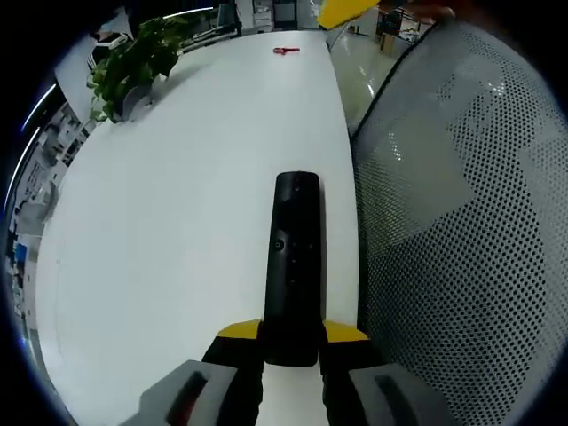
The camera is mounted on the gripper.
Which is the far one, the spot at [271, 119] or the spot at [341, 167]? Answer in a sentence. The spot at [271, 119] lies farther out.
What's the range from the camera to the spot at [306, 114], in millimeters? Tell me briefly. Maybe 216 mm.
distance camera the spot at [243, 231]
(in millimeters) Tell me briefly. 155 mm from the camera.
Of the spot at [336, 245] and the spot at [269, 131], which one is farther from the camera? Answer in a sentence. The spot at [269, 131] is more distant.
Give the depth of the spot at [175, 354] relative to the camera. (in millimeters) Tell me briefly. Estimated at 113 mm.
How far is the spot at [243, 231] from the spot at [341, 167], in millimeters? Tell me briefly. Roughly 111 mm.
